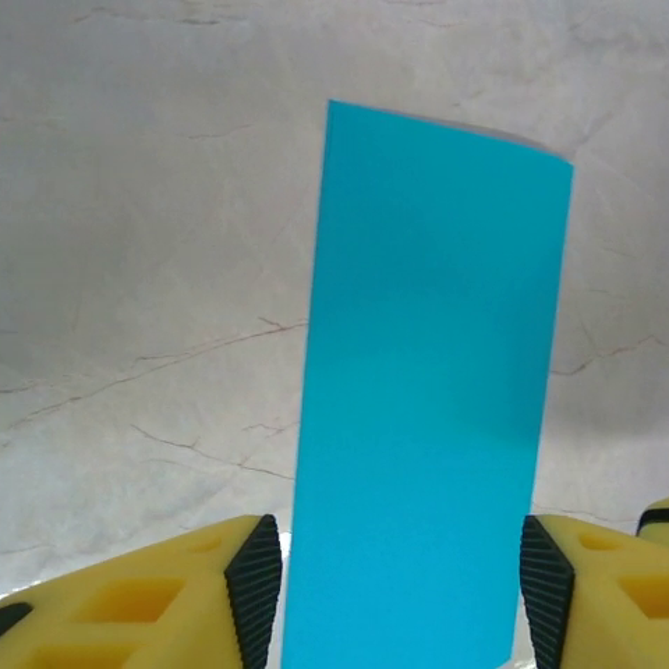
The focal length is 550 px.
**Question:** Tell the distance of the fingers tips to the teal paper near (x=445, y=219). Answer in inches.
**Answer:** 4.5 inches.

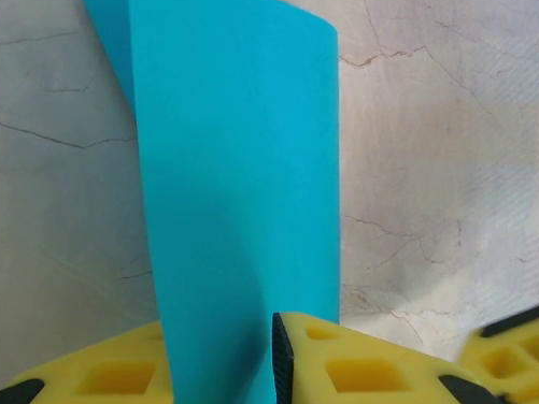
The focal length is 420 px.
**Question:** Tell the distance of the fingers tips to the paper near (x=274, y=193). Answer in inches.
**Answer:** 1.3 inches.

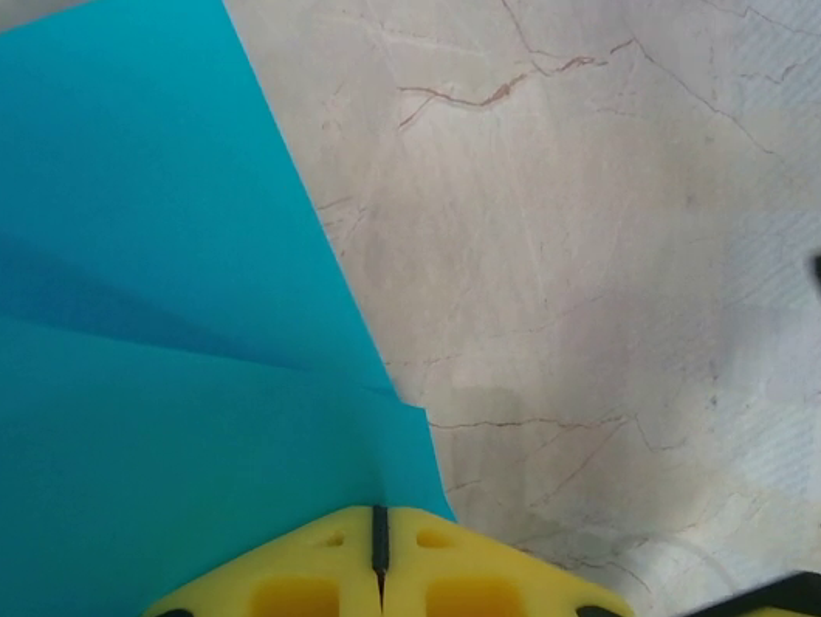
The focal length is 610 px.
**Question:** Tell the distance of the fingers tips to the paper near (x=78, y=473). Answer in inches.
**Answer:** 1.9 inches.

